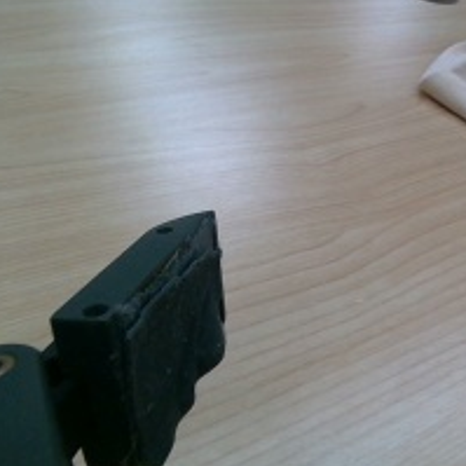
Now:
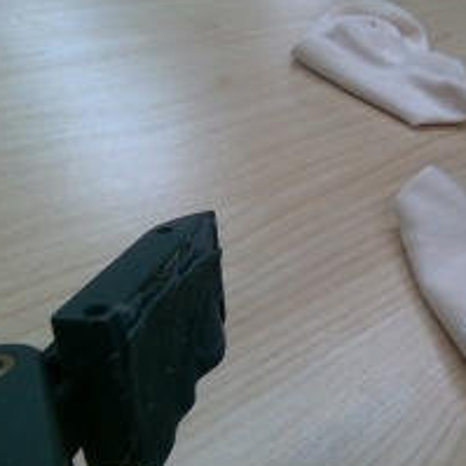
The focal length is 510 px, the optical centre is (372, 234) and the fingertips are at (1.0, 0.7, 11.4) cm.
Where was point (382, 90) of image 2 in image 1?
out of view
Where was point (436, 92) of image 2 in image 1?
out of view
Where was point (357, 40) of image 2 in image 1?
out of view
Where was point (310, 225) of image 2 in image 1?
[445, 247]
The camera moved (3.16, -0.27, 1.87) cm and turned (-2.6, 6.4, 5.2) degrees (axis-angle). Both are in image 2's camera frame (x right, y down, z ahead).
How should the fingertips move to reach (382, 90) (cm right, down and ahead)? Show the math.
Match in image 1: out of view, so can't triangulate
Depth ≈ 27.6 cm
Right of the camera = (x − centre x) × depth / focal length = (382 − 372) × 27.6 / 510 = 0.5 cm
Down from the camera = (y − centre y) × depth / focal length = (90 − 234) × 27.6 / 510 = -7.8 cm
Offset = (right, down, depth) − fingertips = (0.5, -7.8, 27.6) − (1.0, 0.7, 11.4) = (-0.5, -8.5, 16.2) cm
Between the fingers? no
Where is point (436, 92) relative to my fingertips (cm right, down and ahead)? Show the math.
Match in image 1: out of view, so can't triangulate
Depth ≈ 27.8 cm
Right of the camera = (x − centre x) × depth / focal length = (436 − 372) × 27.8 / 510 = 3.5 cm
Down from the camera = (y − centre y) × depth / focal length = (92 − 234) × 27.8 / 510 = -7.7 cm
Offset = (right, down, depth) − fingertips = (3.5, -7.7, 27.8) − (1.0, 0.7, 11.4) = (2.5, -8.4, 16.4) cm
Between the fingers? no
